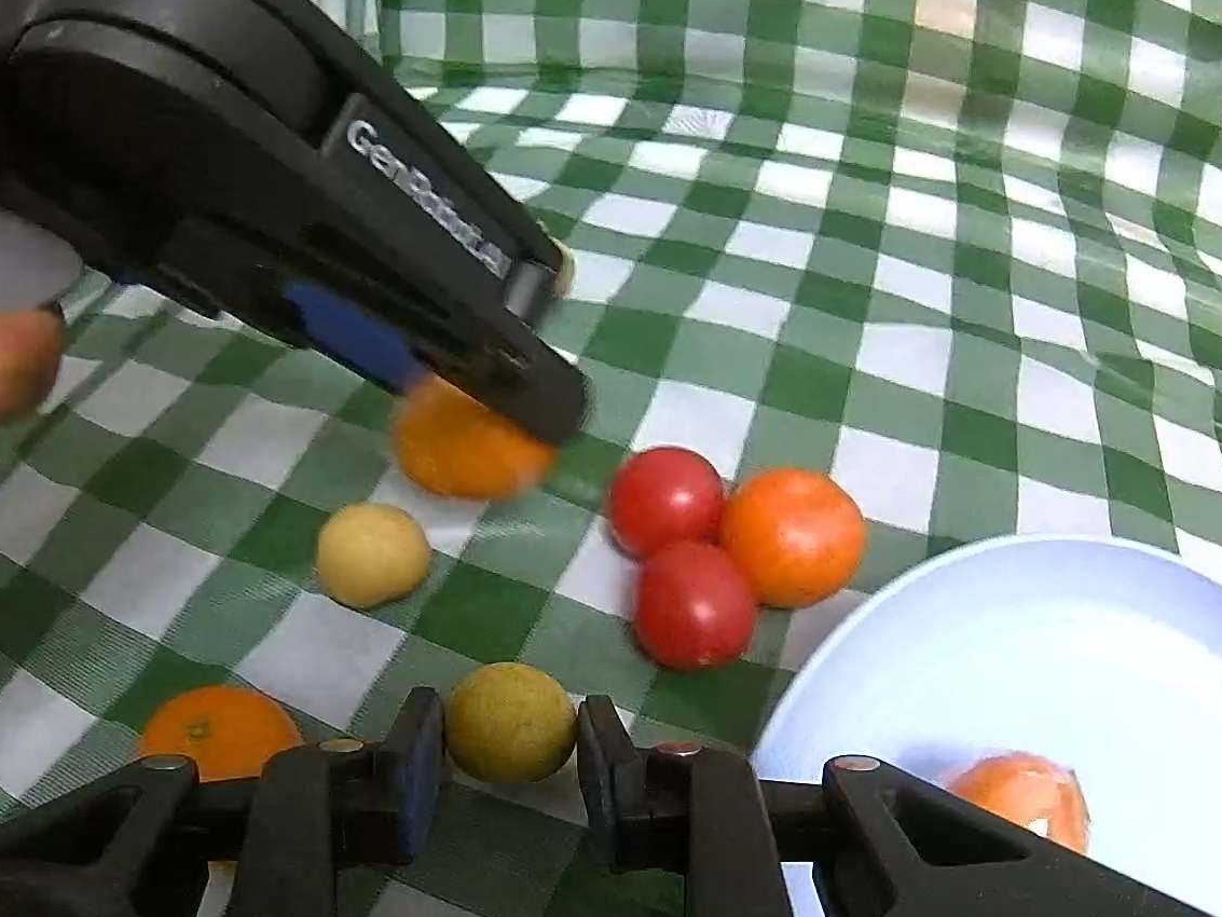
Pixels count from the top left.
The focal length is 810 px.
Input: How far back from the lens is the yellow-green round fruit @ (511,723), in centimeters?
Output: approx. 13.6 centimeters
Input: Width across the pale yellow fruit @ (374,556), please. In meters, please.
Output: approx. 0.031 meters
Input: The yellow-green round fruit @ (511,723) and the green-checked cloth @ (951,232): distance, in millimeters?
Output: approx. 308 millimeters
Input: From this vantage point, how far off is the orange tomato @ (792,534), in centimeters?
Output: approx. 19.1 centimeters
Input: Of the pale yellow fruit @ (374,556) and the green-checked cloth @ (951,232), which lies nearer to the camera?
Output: the pale yellow fruit
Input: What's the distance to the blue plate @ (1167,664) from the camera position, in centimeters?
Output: approx. 16.3 centimeters
